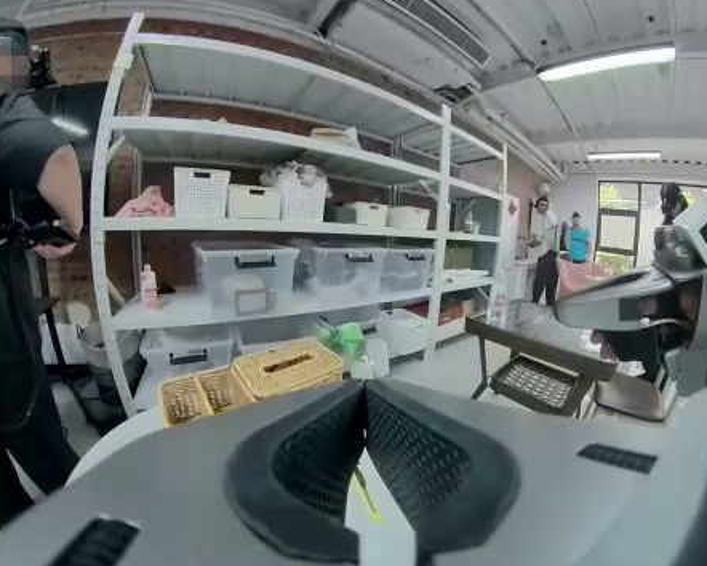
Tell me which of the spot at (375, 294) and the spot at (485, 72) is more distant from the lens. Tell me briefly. The spot at (485, 72) lies farther out.
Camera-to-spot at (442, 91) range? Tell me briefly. 2.13 m.
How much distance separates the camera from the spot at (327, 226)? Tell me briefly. About 1.23 m.
